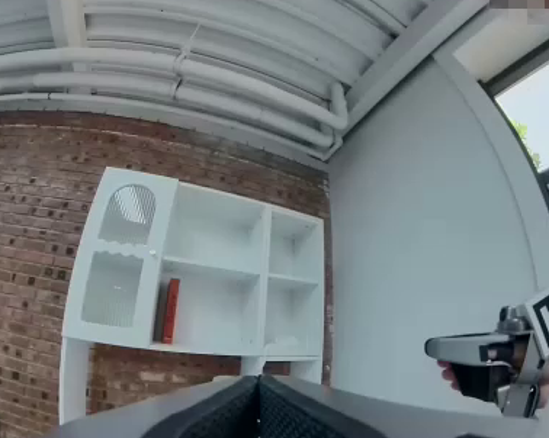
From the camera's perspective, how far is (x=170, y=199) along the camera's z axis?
0.815 meters

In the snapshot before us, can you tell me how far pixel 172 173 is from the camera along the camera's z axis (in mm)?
1217

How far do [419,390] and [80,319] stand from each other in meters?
1.346

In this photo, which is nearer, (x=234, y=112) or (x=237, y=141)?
(x=234, y=112)

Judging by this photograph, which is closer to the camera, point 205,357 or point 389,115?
point 205,357

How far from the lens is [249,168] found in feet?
4.828

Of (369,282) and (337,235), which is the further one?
(337,235)

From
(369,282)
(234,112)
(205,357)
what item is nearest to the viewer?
(205,357)

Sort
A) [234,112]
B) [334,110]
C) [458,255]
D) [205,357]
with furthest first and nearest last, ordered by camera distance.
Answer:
[334,110] → [234,112] → [205,357] → [458,255]

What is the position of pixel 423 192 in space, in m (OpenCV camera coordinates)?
(0.732, -0.163, 1.009)

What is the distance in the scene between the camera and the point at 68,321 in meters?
0.481

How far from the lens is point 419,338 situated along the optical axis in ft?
2.534

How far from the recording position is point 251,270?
2.801 ft

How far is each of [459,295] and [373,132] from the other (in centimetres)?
113.5

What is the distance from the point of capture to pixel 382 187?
1254mm

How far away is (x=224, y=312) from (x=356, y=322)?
2.433 ft

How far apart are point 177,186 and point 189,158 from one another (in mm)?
521

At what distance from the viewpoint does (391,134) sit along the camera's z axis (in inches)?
51.02

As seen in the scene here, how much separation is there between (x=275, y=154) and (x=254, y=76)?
0.553 meters

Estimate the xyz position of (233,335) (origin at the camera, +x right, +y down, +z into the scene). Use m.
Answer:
(-0.195, 0.545, 0.914)

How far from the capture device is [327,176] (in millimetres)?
1798

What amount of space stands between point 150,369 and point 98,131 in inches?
55.30

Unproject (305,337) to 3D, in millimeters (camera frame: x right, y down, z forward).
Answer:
(155, 546, 916)
